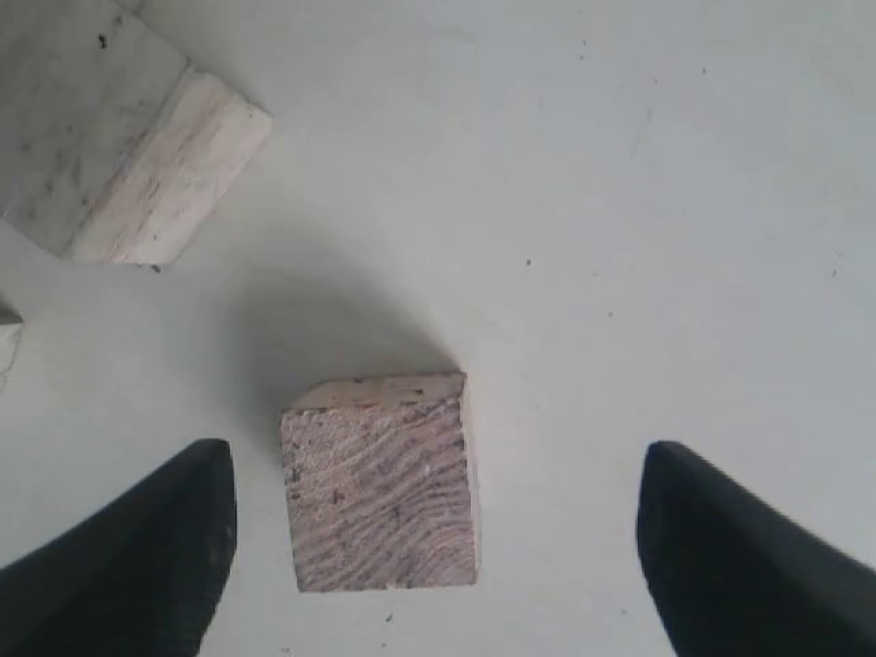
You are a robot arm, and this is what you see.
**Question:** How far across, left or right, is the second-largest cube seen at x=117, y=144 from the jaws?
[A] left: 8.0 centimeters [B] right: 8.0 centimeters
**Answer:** A

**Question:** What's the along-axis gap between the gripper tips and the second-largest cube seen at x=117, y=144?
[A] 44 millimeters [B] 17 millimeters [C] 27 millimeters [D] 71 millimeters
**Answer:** D

